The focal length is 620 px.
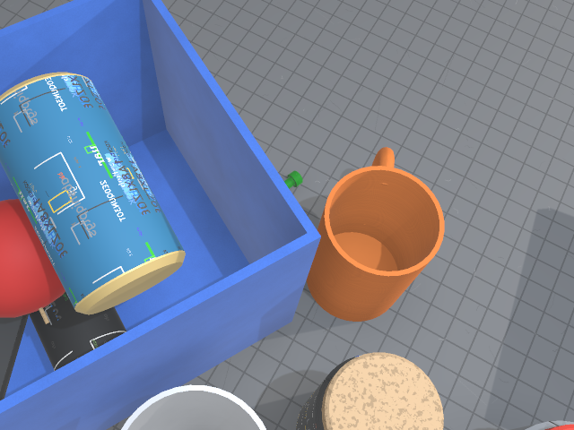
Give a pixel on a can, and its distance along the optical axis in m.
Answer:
(82, 191), 0.307 m

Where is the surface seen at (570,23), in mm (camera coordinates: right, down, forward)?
(272, -184, 605)

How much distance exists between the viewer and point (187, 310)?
0.946 feet

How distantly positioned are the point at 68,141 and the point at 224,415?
185 mm

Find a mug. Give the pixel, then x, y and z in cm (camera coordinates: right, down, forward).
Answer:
(376, 236), at (7.0, 1.7, 48.8)

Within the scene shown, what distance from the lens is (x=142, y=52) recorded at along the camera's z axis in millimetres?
422

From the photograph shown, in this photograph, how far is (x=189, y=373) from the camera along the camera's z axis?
0.415 meters

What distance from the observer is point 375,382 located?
31.5cm

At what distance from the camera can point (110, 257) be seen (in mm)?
302

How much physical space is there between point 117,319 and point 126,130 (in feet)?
0.520

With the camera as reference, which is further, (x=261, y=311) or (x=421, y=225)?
(x=421, y=225)

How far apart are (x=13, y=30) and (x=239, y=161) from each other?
15.0cm

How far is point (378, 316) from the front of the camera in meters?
0.470

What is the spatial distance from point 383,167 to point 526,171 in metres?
0.195

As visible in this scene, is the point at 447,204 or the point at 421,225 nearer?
the point at 421,225

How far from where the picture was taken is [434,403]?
31.3 cm

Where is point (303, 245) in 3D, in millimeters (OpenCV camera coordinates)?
(8, 15, 306)

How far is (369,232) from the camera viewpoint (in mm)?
487
